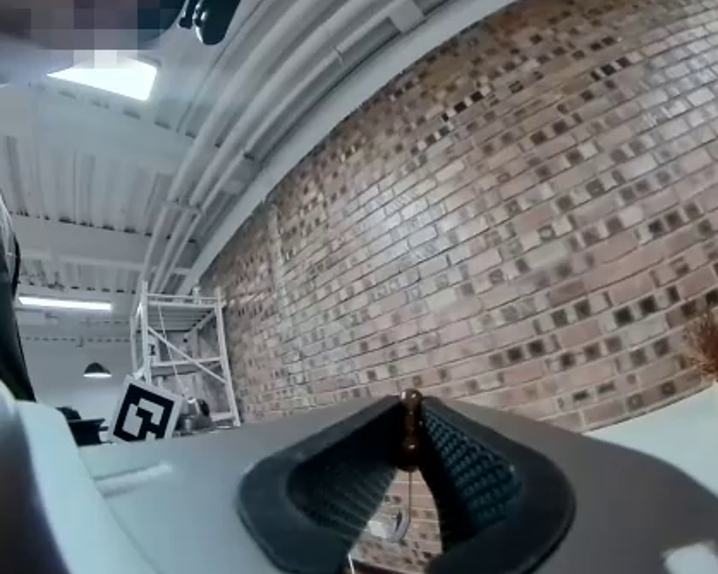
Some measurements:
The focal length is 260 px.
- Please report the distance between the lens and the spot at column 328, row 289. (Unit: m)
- Approximately 1.227 m.
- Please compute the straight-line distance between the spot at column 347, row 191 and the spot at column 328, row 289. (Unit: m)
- Best guess: 0.467 m.
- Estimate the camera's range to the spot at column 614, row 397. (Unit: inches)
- Looks like 18.4 in.
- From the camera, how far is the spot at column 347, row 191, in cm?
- It's 118.6 cm away.
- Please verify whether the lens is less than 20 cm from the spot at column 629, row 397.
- Nope
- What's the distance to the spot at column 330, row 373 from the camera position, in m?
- It's 1.198 m away.
